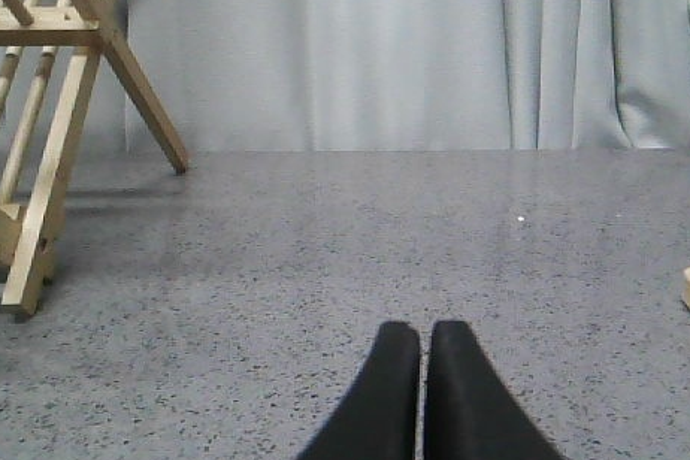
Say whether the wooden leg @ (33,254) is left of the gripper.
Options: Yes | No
Yes
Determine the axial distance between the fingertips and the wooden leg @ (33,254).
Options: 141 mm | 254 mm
254 mm
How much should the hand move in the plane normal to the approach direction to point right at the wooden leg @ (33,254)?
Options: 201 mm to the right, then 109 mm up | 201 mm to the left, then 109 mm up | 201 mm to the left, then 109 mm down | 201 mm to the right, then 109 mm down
201 mm to the left, then 109 mm down
